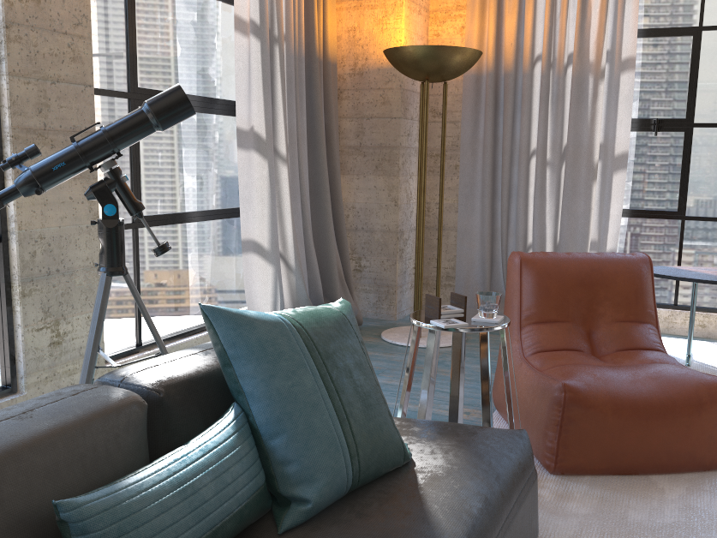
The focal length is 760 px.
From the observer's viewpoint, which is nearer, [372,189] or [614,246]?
[614,246]

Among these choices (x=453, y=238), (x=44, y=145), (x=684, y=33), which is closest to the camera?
(x=44, y=145)

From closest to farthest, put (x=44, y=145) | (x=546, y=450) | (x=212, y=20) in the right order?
(x=546, y=450)
(x=44, y=145)
(x=212, y=20)

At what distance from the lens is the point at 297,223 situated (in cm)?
469

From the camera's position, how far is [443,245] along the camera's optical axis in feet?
19.2

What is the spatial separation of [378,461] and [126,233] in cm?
238

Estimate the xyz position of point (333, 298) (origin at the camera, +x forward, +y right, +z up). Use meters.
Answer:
(4.95, -0.16, -0.19)

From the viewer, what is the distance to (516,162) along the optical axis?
5.41 meters

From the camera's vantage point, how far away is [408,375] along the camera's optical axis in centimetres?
266

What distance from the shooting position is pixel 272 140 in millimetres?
4415

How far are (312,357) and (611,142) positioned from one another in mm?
3904

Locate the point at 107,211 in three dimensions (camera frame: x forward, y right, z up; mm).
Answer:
(2671, -870, 200)

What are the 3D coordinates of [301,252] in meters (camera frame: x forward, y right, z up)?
(4.73, -0.35, 0.10)

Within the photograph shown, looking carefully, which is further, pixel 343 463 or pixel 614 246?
pixel 614 246

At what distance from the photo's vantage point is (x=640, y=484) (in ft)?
8.94

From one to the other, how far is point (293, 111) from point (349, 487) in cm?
328

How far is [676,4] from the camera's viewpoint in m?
5.05

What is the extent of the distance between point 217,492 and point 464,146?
4.40m

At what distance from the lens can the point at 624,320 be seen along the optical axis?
334cm

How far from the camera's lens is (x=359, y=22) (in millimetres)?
5376

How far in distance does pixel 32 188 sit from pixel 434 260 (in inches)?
147

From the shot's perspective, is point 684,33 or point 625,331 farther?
point 684,33

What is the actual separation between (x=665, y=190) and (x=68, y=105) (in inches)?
152
